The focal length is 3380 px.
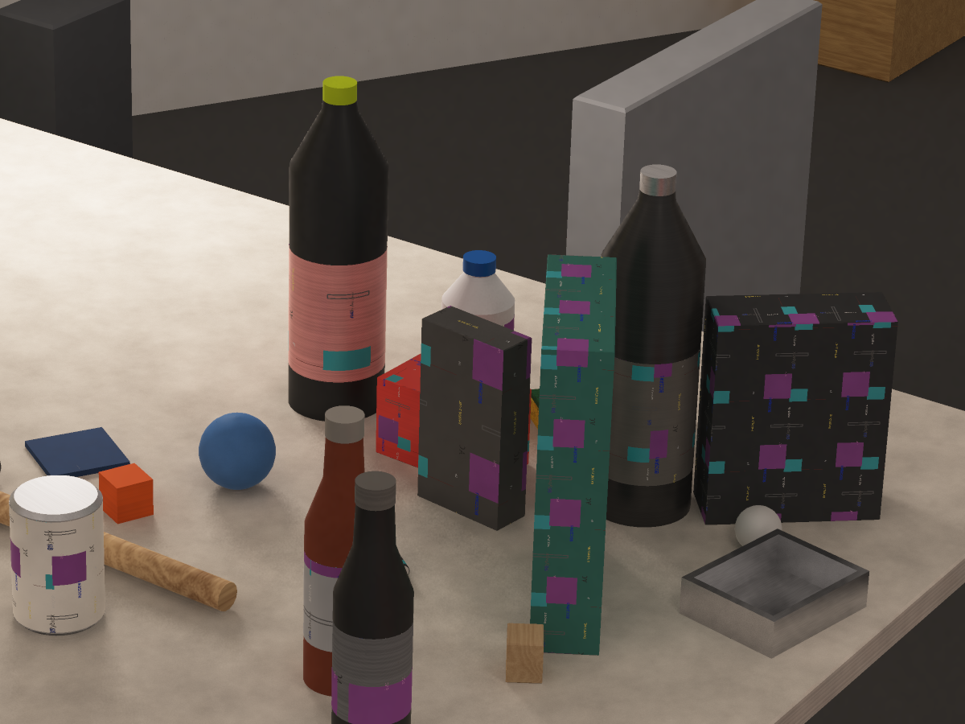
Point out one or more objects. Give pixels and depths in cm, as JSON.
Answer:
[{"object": "tile", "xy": [76, 453], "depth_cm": 297.2}]

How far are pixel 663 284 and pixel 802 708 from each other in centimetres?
37.7

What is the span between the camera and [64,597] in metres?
2.68

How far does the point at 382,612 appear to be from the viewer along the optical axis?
8.123ft

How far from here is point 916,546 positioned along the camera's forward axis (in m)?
2.88

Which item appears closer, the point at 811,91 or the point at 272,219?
the point at 272,219

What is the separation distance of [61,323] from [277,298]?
21.4 centimetres

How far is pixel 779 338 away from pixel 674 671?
31.8cm

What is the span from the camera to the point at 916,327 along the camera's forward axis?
16.339ft

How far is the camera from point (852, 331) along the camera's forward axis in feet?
9.29

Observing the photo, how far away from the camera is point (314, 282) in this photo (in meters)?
3.00

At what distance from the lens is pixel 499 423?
2.83 meters

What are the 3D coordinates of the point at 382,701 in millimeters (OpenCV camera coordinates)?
(-74, 252, 2509)

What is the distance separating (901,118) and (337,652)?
338.4 centimetres

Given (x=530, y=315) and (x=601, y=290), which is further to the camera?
(x=530, y=315)

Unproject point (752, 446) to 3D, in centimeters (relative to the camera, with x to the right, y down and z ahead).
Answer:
(22.9, 7.2, 287.0)

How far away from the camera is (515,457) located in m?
2.87

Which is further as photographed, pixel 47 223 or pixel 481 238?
pixel 481 238
